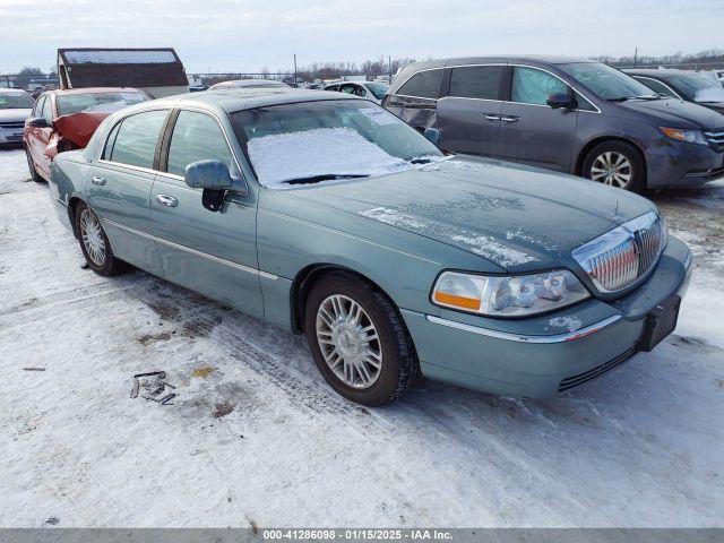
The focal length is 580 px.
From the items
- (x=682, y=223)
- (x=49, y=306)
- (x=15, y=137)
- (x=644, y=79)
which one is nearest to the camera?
(x=49, y=306)

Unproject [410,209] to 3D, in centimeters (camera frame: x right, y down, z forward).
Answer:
(23, -29, 276)

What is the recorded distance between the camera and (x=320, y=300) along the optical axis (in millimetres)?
2914

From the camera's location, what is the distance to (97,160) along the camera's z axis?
4527 millimetres

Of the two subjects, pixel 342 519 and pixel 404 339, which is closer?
pixel 342 519

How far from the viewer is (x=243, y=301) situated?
334cm

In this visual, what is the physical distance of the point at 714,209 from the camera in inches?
248

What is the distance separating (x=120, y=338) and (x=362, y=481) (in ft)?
7.00

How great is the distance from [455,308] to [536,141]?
16.5ft

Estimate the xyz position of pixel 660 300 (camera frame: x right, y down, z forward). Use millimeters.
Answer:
(1353, 131, 2631)

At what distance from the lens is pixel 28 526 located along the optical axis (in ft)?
7.28

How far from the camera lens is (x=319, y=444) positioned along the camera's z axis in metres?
2.63

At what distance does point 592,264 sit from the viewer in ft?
8.06

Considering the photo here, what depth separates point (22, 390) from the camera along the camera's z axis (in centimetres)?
317

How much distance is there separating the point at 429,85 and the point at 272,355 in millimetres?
5396

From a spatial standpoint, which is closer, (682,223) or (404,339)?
(404,339)

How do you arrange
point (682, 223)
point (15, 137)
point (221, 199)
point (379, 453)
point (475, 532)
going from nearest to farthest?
point (475, 532) < point (379, 453) < point (221, 199) < point (682, 223) < point (15, 137)

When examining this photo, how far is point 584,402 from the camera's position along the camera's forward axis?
9.36 feet

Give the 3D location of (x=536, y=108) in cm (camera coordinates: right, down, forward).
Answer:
(205, -192, 681)

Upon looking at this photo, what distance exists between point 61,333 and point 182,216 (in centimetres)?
122

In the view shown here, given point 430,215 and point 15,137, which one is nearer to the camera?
point 430,215

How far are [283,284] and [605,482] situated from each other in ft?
5.68

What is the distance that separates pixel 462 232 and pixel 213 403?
5.06 feet
